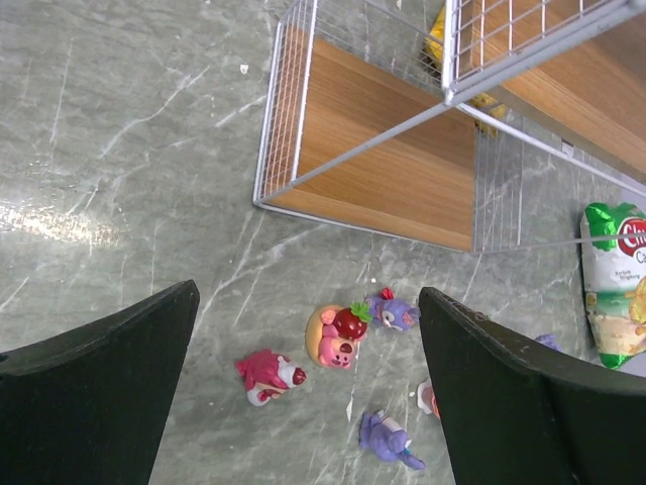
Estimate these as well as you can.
what depth is pixel <164, 127> at
(a) 20 cm
(b) 34 cm
=> b
Depth reading at pixel <187, 122>?
(a) 35 cm
(b) 66 cm
=> a
Which one is more in the foreground, pixel <520, 127> or pixel <285, 410>?
(a) pixel <520, 127>
(b) pixel <285, 410>
=> b
Which has the larger depth value, pixel <392, 16> or pixel <209, 49>?
(a) pixel <392, 16>
(b) pixel <209, 49>
=> a
Work out how far pixel <613, 94> is from the camera's viewpoint.
(a) 23 cm
(b) 14 cm
=> a
Roughly how far is pixel <164, 127> from pixel <209, 49> in the actual scene?
(a) 18 cm
(b) 35 cm
(c) 9 cm
(d) 69 cm
=> c
